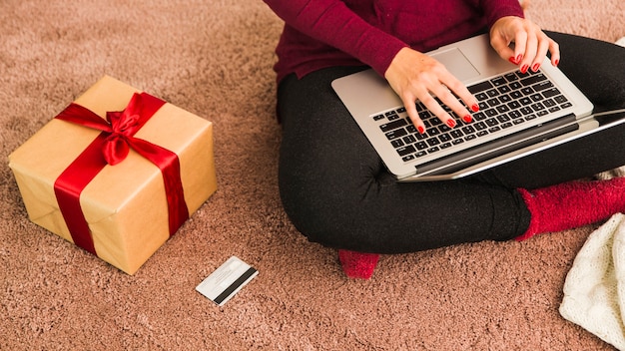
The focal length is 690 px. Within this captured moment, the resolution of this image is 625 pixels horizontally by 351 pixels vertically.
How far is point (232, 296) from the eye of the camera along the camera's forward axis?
123 centimetres

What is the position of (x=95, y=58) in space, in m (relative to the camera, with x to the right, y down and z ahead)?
(-0.52, -0.28, 1.63)

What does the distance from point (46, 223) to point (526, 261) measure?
906mm

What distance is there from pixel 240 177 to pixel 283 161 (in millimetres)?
242

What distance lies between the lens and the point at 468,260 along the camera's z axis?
130 centimetres

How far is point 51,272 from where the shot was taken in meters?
1.25

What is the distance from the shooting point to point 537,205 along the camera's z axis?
1279mm

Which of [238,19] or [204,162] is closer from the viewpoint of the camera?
[204,162]

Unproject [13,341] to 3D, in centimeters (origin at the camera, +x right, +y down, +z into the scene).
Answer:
(-50, 28, 115)

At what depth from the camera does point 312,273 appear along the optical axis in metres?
1.27

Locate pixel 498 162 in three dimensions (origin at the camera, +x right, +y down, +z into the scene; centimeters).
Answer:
(29, -2, 108)

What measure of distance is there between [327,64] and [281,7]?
0.45ft

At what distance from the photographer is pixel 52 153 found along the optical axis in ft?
3.92

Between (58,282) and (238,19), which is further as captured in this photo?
(238,19)

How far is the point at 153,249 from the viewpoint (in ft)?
4.19

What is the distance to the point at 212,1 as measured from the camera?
180 centimetres

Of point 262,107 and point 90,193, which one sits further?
point 262,107

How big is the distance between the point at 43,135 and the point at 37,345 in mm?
365

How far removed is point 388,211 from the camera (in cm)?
113

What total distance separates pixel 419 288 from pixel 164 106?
0.58 m

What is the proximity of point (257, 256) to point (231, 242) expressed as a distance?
0.20 feet
